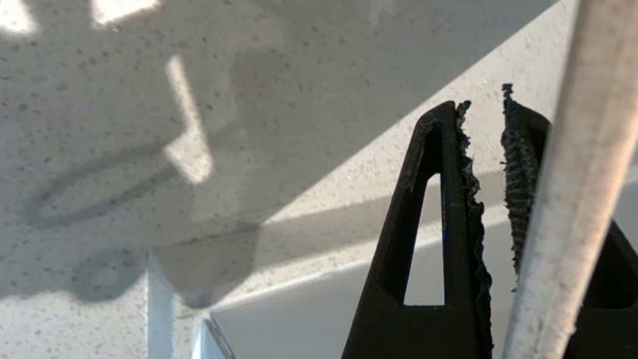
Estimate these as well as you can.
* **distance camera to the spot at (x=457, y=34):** 39.3 centimetres
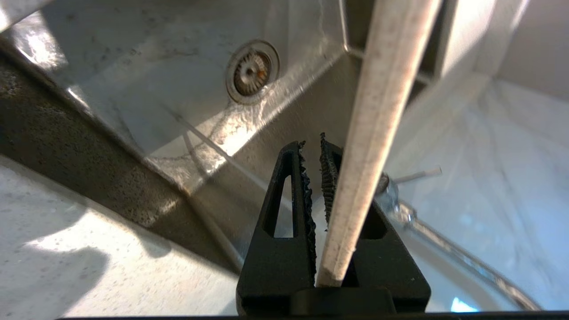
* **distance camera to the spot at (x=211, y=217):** 51.4 centimetres
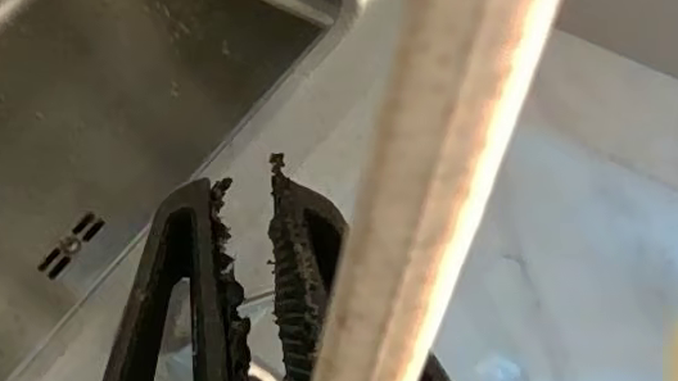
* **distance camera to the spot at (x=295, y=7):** 60.5 centimetres
